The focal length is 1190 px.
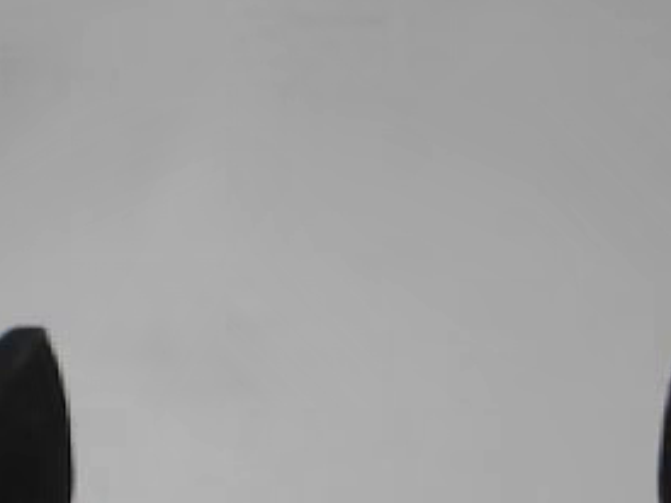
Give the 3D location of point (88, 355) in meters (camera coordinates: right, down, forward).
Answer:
(-0.072, 0.030, 0.357)

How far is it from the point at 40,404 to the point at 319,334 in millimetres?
250

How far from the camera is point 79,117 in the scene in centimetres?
41.0

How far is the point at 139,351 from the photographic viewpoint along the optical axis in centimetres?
35.8

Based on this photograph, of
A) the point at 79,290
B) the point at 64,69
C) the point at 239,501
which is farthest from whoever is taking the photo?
the point at 64,69

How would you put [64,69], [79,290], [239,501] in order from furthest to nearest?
[64,69] → [79,290] → [239,501]

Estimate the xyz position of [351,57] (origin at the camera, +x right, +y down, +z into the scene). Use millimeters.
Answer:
(6, -70, 424)

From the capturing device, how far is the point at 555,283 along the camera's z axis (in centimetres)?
36.8

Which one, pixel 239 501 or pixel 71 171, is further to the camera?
pixel 71 171

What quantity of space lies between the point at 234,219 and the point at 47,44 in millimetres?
107

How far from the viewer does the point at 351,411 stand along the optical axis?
34.5cm

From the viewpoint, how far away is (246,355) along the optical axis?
35.6cm

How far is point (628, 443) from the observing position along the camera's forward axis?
338mm

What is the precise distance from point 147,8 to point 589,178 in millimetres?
175

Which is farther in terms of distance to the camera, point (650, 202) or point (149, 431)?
point (650, 202)

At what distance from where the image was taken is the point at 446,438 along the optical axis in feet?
1.114

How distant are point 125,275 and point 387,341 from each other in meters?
0.084

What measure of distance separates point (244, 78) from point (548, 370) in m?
0.151

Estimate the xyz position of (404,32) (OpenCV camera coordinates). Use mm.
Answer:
(25, -80, 431)

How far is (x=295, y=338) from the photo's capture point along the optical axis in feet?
1.177

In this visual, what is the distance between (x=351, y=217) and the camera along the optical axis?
384 mm

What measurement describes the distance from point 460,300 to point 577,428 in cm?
5.3
